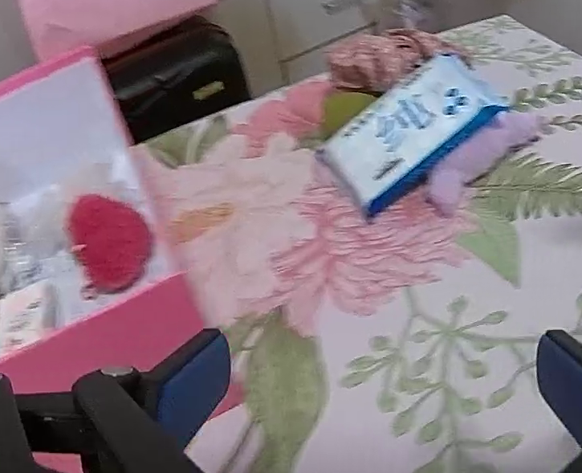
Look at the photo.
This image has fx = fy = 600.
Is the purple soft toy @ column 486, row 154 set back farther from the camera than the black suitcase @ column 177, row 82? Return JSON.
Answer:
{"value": false}
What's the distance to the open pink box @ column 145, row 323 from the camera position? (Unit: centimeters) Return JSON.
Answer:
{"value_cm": 24.7}
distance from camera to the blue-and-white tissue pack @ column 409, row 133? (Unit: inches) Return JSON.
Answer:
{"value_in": 15.5}
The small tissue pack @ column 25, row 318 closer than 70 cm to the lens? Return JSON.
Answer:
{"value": true}
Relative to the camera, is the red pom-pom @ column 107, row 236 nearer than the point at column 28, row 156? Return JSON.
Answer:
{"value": true}
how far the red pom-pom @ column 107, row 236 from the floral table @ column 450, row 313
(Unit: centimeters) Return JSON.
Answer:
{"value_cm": 22.0}
